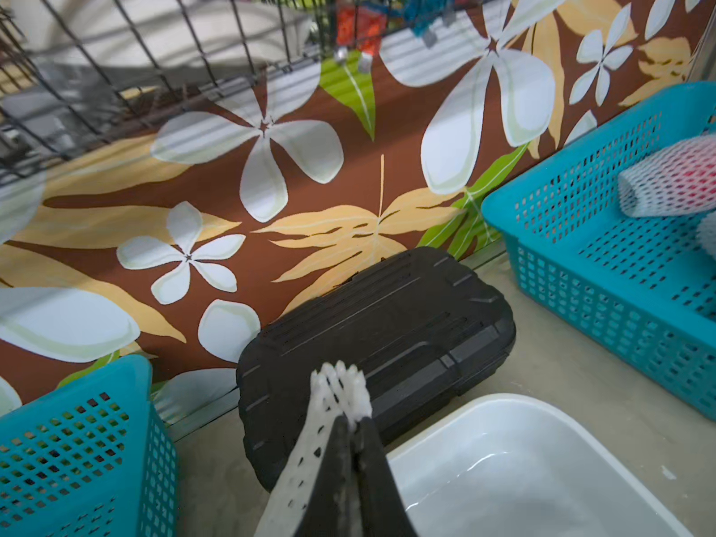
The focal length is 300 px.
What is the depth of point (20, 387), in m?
0.267
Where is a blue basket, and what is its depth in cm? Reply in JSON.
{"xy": [69, 468], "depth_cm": 28.1}
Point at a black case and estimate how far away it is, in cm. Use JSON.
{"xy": [415, 321], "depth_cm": 26.7}
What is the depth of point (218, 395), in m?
0.363
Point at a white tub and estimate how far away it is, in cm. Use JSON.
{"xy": [508, 470], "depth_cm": 22.6}
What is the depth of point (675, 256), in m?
0.323
